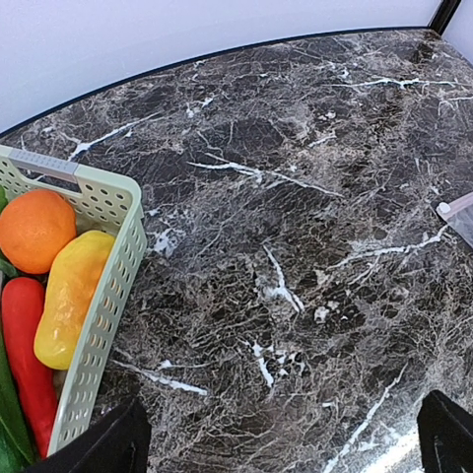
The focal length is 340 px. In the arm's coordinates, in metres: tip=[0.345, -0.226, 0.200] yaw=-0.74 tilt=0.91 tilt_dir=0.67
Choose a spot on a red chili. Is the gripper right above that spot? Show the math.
Red chili: pixel (24, 293)
Where the gripper would land: (240, 405)
Offset right in the image ≈ -0.187 m
Offset up in the image ≈ 0.069 m
Image right, in the arm's axes = (cos(yaw), sin(yaw)) = (cos(-0.74), sin(-0.74)) = (0.738, -0.674)
Image up, in the arm's axes = (-sin(yaw), cos(yaw)) = (0.674, 0.738)
Move = offset right × image right + offset up × image up = -0.187 × (0.738, -0.674) + 0.069 × (0.674, 0.738) = (-0.091, 0.177) m
Target = tip + move = (0.345, -0.226) + (-0.091, 0.177) = (0.254, -0.049) m
Distance to move = √((-0.091)² + 0.177²) = 0.199 m
Lined up (within 0.02 m)? 0.199 ≥ 0.02, so no
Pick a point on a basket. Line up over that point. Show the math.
Basket: pixel (106, 202)
Where the gripper would land: (240, 405)
Offset right in the image ≈ -0.120 m
Offset up in the image ≈ 0.148 m
Image right, in the arm's axes = (cos(yaw), sin(yaw)) = (cos(-0.74), sin(-0.74)) = (0.738, -0.674)
Image up, in the arm's axes = (-sin(yaw), cos(yaw)) = (0.674, 0.738)
Move = offset right × image right + offset up × image up = -0.120 × (0.738, -0.674) + 0.148 × (0.674, 0.738) = (0.011, 0.190) m
Target = tip + move = (0.345, -0.226) + (0.011, 0.190) = (0.356, -0.036) m
Distance to move = √(0.011² + 0.190²) = 0.190 m
Lined up before the move (within 0.02 m)? 0.190 ≥ 0.02, so no
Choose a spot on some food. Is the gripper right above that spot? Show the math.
Food: pixel (36, 222)
Where the gripper would land: (240, 405)
Offset right in the image ≈ -0.174 m
Offset up in the image ≈ 0.120 m
Image right, in the arm's axes = (cos(yaw), sin(yaw)) = (cos(-0.74), sin(-0.74)) = (0.738, -0.674)
Image up, in the arm's axes = (-sin(yaw), cos(yaw)) = (0.674, 0.738)
Move = offset right × image right + offset up × image up = -0.174 × (0.738, -0.674) + 0.120 × (0.674, 0.738) = (-0.048, 0.206) m
Target = tip + move = (0.345, -0.226) + (-0.048, 0.206) = (0.297, -0.020) m
Distance to move = √((-0.048)² + 0.206²) = 0.212 m
Lined up (within 0.02 m)? 0.212 ≥ 0.02, so no
